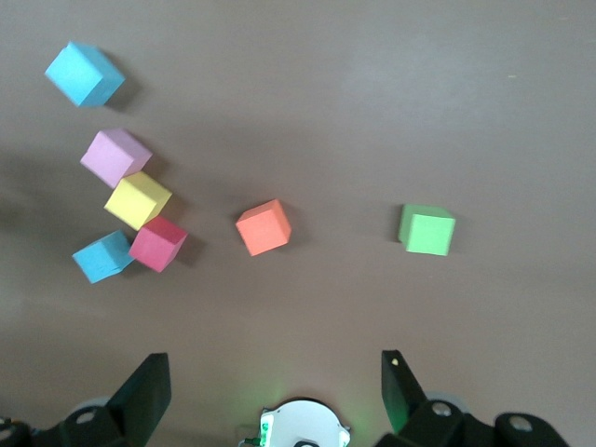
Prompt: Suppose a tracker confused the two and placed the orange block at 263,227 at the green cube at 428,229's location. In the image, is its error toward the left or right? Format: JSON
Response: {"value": "right"}

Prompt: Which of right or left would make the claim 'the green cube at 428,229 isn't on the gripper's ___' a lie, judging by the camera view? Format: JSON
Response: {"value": "right"}

